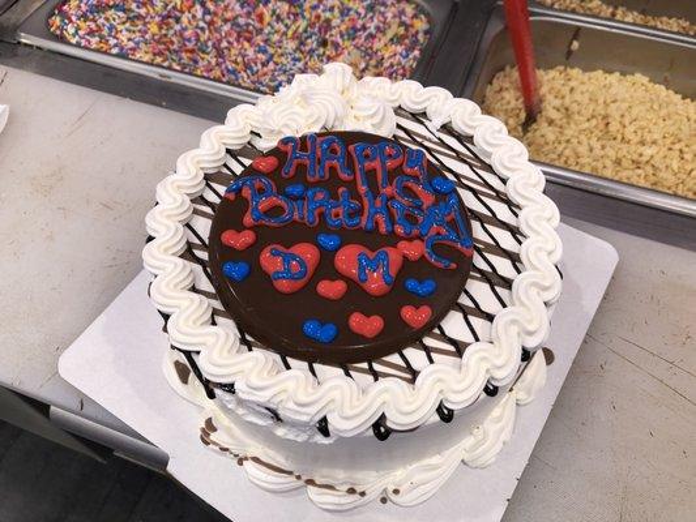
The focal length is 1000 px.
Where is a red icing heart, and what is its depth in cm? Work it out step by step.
Pixel: (372, 276)
Opposite edges: (333, 259), (397, 273)
Size in pixels = √((397 - 333)² + (273 - 259)²) = 66 px
True size ≈ 3.5 cm
Distance = focal length · true size / size in pixels = 1000 · 3.5 / 66 = 53.0 cm
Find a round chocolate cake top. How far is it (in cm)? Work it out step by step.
Pixel: (340, 247)
Opposite edges: (209, 257), (470, 234)
Size in pixels = √((470 - 209)² + (257 - 234)²) = 262 px
True size ≈ 14.3 cm
Distance = focal length · true size / size in pixels = 1000 · 14.3 / 262 = 54.6 cm
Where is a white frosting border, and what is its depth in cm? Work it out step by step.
Pixel: (342, 393)
Opposite edges: (150, 232), (558, 276)
Size in pixels = √((558 - 150)² + (276 - 232)²) = 410 px
True size ≈ 22.4 cm
Distance = focal length · true size / size in pixels = 1000 · 22.4 / 410 = 54.6 cm
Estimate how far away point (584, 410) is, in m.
0.598
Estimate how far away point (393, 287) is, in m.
0.532
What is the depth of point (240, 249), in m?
0.544
